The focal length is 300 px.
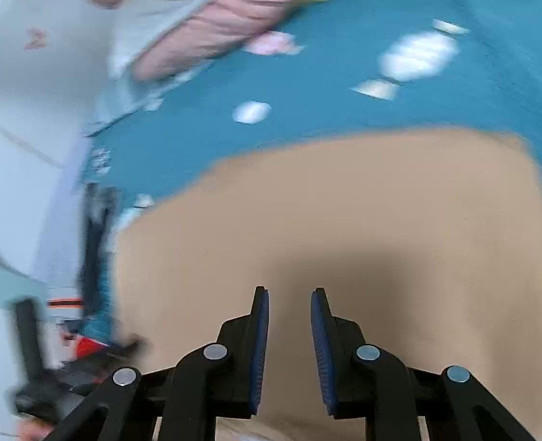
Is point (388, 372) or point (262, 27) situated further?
point (262, 27)

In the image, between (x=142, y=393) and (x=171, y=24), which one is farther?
(x=171, y=24)

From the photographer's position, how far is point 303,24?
46.6 centimetres

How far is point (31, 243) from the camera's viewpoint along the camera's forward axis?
1.945ft

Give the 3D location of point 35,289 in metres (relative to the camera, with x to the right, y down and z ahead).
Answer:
(-0.599, 0.170, 0.562)

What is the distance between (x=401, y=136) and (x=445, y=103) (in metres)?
0.092

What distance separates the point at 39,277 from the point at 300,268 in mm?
724

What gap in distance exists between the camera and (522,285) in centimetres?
15.4

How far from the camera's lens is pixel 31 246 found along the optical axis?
0.592 meters

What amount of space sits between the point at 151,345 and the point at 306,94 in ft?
1.213

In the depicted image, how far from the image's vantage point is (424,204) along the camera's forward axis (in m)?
0.221

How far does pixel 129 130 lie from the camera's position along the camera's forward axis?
2.297 ft

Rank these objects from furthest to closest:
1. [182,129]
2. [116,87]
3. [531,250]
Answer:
[116,87] → [182,129] → [531,250]

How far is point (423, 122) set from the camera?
0.282 metres

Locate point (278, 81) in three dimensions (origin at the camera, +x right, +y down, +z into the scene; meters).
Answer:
(0.011, -0.222, 0.440)

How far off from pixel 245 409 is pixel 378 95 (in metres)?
0.358

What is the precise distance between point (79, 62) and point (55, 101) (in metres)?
0.174

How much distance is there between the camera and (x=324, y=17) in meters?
0.445

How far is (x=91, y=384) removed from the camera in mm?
202

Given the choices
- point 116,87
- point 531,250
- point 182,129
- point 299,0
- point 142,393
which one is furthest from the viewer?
point 116,87

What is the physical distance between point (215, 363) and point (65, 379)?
0.241m

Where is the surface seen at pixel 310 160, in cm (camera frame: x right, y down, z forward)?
(3.9, -6.1, 29.7)

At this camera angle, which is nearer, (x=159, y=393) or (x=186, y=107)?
(x=159, y=393)
